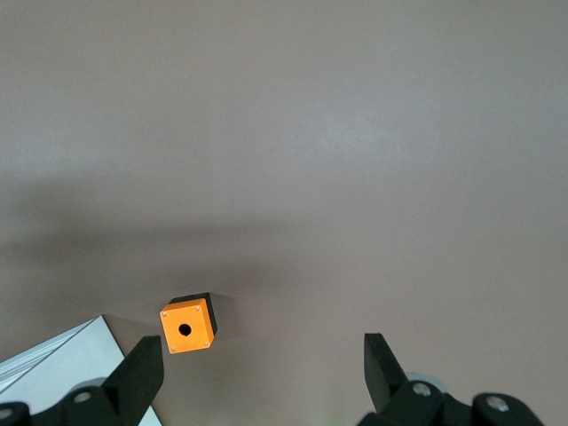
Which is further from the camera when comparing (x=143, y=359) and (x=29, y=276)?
(x=29, y=276)

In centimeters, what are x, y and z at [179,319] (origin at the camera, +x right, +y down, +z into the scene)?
(-18.0, 17.7, 57.9)

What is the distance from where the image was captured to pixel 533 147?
58.1cm

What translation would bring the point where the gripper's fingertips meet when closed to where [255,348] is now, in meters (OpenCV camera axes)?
(-0.048, 0.194, 0.486)

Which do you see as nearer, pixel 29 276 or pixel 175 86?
pixel 175 86

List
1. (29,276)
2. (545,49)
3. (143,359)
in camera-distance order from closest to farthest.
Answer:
(143,359)
(545,49)
(29,276)

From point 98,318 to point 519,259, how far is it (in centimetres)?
77.2

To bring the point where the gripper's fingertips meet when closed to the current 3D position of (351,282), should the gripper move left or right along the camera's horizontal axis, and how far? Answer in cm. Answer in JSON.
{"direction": "right", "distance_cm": 13.0}

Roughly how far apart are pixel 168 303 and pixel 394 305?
1.378 ft

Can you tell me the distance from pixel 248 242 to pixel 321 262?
13.8 centimetres

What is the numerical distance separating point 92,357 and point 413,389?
2.031 ft

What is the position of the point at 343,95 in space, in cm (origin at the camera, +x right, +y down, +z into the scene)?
(9.6, -20.2, 58.1)

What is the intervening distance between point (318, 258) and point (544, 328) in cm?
43.6

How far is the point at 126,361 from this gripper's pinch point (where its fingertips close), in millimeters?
61

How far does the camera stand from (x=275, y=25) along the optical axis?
1.866 ft

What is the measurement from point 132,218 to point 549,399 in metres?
0.848

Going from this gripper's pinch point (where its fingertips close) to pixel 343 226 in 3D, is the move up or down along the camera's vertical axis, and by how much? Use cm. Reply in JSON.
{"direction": "up", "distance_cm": 3.8}

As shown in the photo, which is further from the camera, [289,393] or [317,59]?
[289,393]

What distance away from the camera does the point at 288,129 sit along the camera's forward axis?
59.2cm

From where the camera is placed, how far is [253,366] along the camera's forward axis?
65.5cm

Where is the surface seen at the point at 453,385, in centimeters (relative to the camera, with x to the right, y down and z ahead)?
(31.7, 32.5, 64.6)

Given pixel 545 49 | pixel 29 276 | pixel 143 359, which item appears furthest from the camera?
pixel 29 276

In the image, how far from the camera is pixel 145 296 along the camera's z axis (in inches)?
25.25

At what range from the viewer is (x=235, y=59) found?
57.9 centimetres

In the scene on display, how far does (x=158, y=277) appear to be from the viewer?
63.6 centimetres

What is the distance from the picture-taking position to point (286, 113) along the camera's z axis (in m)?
0.588

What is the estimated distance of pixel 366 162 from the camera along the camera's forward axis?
59.5 cm
